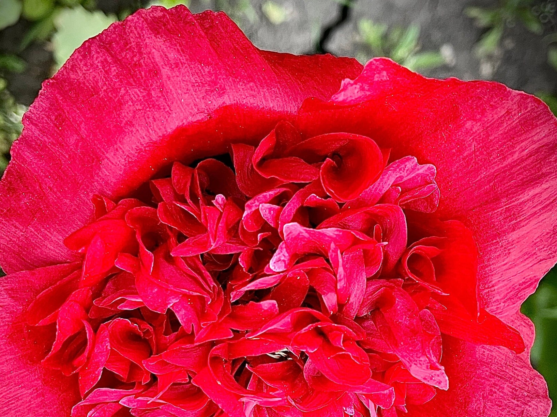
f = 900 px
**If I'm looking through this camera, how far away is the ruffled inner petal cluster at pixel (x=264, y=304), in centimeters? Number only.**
15.4

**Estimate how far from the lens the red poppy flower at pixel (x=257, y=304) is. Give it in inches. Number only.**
6.1

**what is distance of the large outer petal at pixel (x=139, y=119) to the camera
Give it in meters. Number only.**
0.149

